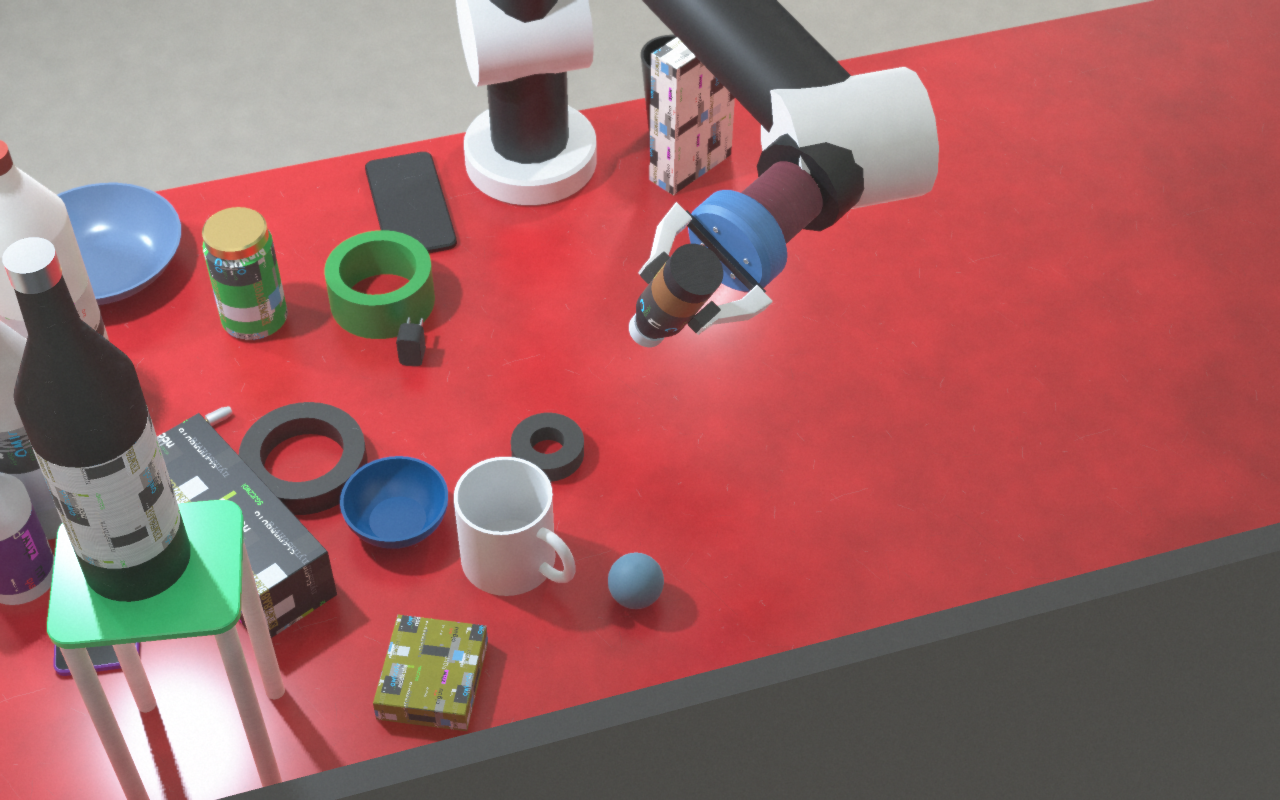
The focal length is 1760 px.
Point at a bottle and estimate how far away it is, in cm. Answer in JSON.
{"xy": [93, 438], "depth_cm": 109.9}
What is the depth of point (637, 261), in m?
1.806
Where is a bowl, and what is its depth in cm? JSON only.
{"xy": [394, 501], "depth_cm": 159.6}
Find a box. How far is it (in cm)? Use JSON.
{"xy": [431, 673], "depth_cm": 145.1}
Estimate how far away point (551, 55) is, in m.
1.734
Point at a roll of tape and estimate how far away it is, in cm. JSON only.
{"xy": [302, 424], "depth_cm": 164.1}
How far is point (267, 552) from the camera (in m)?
1.482
